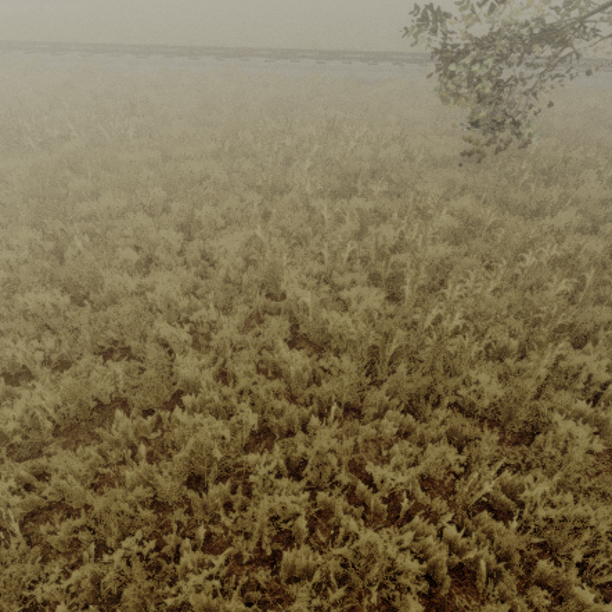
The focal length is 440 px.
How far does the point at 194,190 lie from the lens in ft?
30.7

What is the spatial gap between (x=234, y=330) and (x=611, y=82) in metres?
20.5

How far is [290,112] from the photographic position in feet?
49.1

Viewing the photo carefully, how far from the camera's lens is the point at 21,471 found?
12.9 feet

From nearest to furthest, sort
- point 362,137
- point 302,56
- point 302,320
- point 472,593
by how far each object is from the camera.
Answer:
point 472,593, point 302,320, point 362,137, point 302,56

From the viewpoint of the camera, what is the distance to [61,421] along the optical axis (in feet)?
15.2

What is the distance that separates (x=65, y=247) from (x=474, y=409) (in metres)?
6.78

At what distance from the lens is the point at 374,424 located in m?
4.85

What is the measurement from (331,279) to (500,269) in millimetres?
2433

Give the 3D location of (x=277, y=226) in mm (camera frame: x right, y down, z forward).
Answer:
(-551, -1441, 8481)

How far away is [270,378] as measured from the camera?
554cm

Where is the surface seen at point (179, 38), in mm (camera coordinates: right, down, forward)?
(-7543, -15559, 27703)

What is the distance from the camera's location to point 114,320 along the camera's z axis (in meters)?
5.85

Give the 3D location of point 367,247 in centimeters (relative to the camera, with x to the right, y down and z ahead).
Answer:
(103, -96, 779)

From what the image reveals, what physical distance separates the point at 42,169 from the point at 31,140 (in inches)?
76.4

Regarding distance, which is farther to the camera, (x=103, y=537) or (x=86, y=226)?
(x=86, y=226)

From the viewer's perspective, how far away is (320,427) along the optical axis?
4632mm

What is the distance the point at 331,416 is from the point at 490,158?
8.90m

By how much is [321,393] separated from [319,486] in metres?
1.10

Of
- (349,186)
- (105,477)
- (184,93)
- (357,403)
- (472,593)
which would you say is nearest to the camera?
(472,593)

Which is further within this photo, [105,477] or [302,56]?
[302,56]

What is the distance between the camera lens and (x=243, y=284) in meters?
6.75

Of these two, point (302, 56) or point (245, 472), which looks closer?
point (245, 472)
